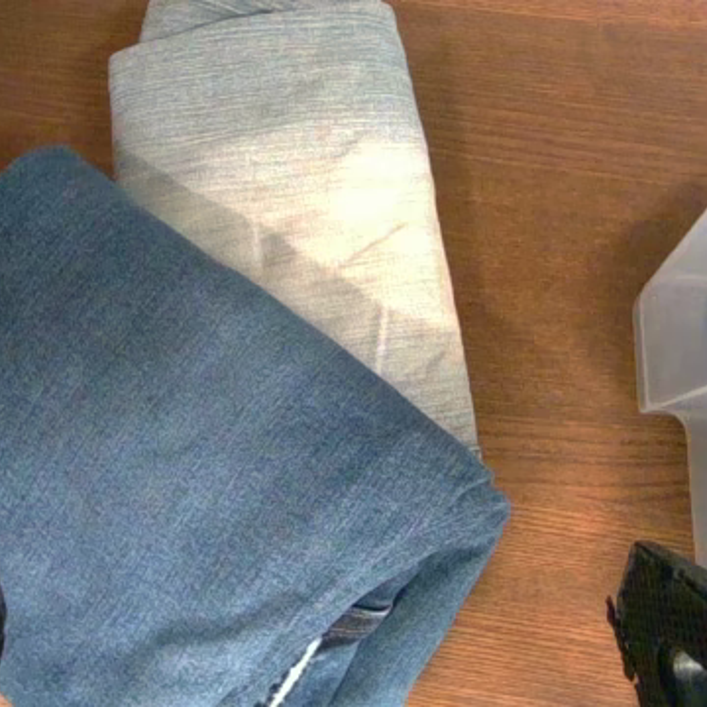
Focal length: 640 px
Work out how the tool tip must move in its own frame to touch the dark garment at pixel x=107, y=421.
You'd move 7.4 cm left, 4.9 cm down and 12.4 cm forward.
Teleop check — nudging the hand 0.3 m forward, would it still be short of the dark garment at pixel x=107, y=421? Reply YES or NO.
NO
